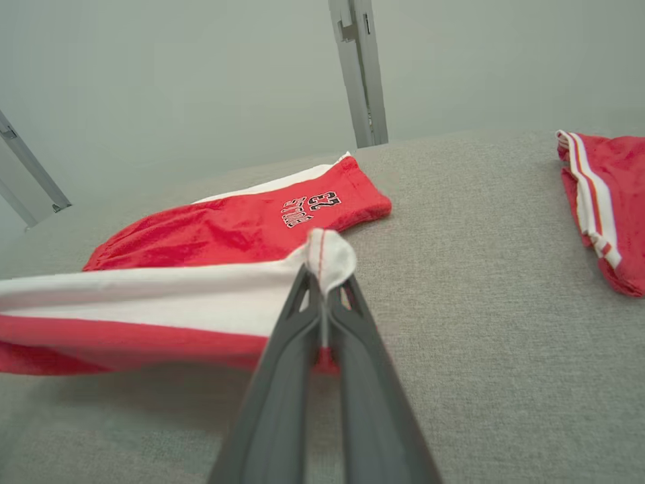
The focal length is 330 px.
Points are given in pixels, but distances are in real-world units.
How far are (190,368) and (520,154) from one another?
1.230ft

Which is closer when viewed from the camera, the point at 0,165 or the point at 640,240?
the point at 640,240

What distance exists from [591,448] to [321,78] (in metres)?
0.717

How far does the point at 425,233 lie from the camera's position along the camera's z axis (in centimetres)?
28.3

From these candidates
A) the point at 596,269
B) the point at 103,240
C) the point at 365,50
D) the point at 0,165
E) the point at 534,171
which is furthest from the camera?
the point at 0,165

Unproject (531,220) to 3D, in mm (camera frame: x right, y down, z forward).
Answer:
(167, -17, 267)

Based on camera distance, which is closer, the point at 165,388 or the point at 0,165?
the point at 165,388

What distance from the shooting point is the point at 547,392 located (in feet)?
0.574

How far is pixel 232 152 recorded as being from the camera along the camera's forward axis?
0.843 meters

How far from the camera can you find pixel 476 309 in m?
0.219

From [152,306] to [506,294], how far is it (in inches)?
8.30

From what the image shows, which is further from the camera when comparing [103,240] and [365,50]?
[365,50]

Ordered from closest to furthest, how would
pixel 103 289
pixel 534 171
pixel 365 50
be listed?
pixel 103 289, pixel 534 171, pixel 365 50

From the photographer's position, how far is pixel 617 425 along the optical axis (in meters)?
0.157

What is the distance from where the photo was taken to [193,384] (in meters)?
0.230

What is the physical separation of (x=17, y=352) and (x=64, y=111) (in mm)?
917

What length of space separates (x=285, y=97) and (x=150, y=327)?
702mm

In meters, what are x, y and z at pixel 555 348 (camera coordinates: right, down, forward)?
(0.133, 0.061, 0.189)

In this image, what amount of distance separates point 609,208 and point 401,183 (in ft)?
0.577

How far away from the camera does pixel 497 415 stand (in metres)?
0.173

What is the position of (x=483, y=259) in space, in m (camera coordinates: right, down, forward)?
(0.118, 0.013, 0.247)

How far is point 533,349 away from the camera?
19.2 cm

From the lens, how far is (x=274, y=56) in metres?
0.685
